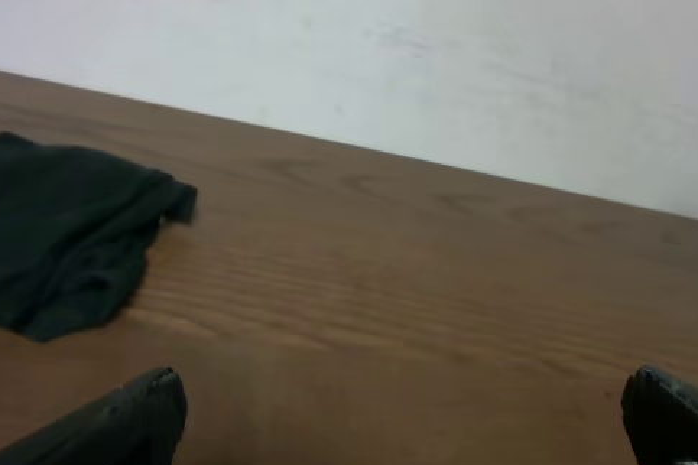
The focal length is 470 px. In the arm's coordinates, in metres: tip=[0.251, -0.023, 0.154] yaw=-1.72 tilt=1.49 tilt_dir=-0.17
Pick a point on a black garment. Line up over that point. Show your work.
Black garment: pixel (54, 210)
Spot straight below the gripper: below the image
Gap right in the image ≈ -0.206 m
Gap up in the image ≈ 0.209 m
Image right, in the arm's axes = (cos(yaw), sin(yaw)) = (cos(-1.72), sin(-1.72)) = (-0.149, -0.989)
Image up, in the arm's axes = (-sin(yaw), cos(yaw)) = (0.989, -0.149)
Move = gap right * image right + gap up * image up = -0.206 * (-0.149, -0.989) + 0.209 * (0.989, -0.149) = (0.237, 0.173) m
Target = tip + move = (0.251, -0.023) + (0.237, 0.173) = (0.488, 0.150) m
Length of the move = sqrt(0.237^2 + 0.173^2) = 0.293 m
Lined up before moving (within 0.02 m)? 0.293 >= 0.02, so no
